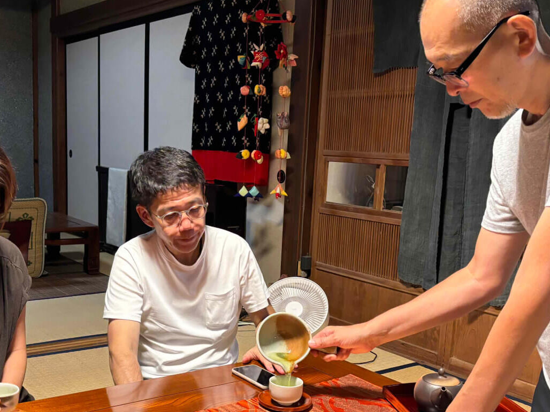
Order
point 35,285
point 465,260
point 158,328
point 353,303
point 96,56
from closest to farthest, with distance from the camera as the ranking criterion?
point 158,328 < point 465,260 < point 353,303 < point 35,285 < point 96,56

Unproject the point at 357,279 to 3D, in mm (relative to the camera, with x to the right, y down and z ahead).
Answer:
(520, 466, 3916)

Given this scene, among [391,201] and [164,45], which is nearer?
[391,201]

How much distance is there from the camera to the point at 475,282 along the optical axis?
133 cm

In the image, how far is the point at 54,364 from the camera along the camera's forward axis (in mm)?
3185

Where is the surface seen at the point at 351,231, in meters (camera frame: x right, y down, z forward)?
(0.48, 0.16, 3.94)

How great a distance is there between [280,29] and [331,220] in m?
1.40

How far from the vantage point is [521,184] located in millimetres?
1200

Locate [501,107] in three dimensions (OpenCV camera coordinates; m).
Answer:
(0.39, -0.17, 1.08)

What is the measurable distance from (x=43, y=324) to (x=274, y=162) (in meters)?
1.94

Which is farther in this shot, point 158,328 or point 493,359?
point 158,328

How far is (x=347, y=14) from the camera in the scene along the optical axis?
3.91 meters

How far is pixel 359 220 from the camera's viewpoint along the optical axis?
3871mm

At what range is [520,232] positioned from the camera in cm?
127

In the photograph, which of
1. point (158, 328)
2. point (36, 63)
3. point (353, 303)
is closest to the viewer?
point (158, 328)

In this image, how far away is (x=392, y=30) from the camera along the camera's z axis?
141 inches

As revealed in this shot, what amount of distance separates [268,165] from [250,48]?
85 cm

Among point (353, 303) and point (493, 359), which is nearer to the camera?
point (493, 359)

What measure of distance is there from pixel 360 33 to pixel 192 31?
5.29 feet

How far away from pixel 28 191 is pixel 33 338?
199 inches

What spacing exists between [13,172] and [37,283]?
3.86m

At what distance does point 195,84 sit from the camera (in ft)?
16.6

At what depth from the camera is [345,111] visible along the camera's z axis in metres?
3.95
